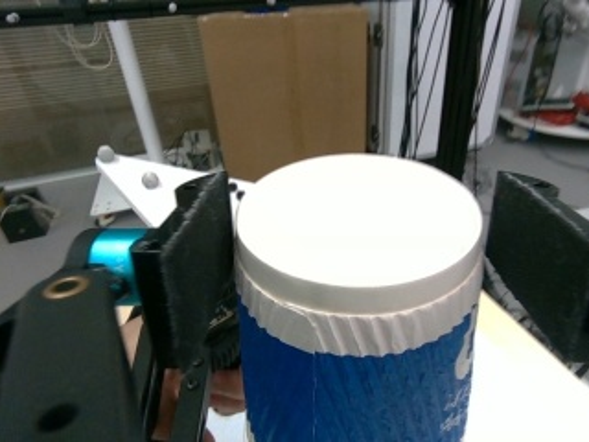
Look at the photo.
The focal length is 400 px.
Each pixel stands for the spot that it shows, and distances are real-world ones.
Input: How far is it from the point at column 186, row 282 over to the point at column 32, row 116?
Output: Looks like 258 cm.
Input: How far is it from the point at column 536, row 105 over to the point at column 173, row 227?
Output: Looks like 299 cm.
Input: How far is it from the point at column 560, row 34 over to the point at column 140, row 279?
Output: Looks like 312 cm.
Input: Answer this for the image: the point at column 173, row 227 closer to the camera than the point at column 32, row 116? Reply YES or NO.
Output: YES.
Input: Compare the depth of the point at column 56, row 150 and the point at column 186, row 282; which is closer to the camera?
Output: the point at column 186, row 282
